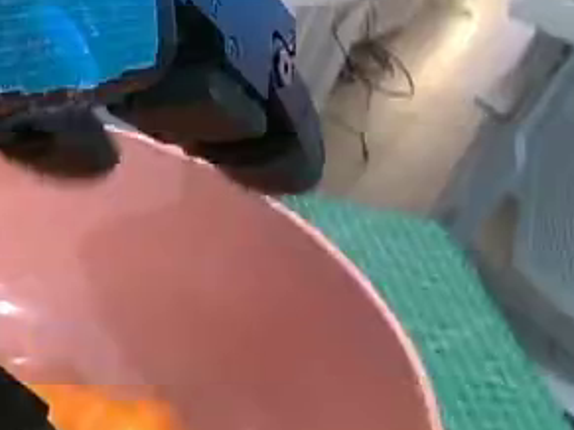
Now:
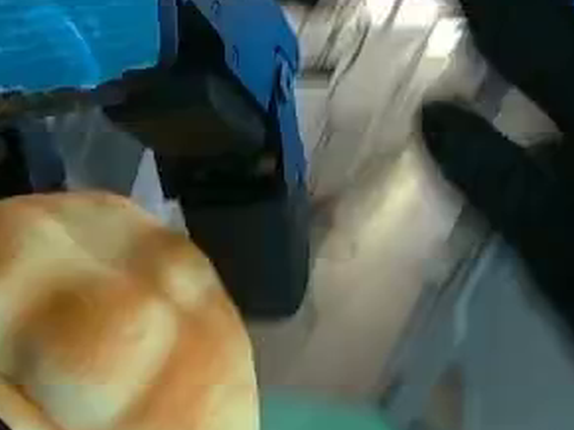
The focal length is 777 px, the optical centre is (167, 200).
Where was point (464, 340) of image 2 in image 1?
[523, 169]
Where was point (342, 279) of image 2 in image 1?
[399, 114]
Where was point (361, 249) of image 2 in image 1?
[421, 84]
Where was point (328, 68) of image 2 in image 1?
out of view
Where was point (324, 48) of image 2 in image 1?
out of view
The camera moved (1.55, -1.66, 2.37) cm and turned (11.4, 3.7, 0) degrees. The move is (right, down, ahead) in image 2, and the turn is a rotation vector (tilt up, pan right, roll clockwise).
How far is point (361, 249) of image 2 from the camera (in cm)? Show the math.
Match in image 1: (421, 84)
Lens distortion: small
Without the rotation = (421, 84) rotated by (-11.4, -3.7, 0) degrees = (364, 240)
Shift in y = 240 - 249 = -9 px, too small to triangulate
Depth by eye ≈ 214.8 cm
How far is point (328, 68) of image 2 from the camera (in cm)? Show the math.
Match in image 1: out of view, so can't triangulate
Depth by eye ≈ 168.1 cm
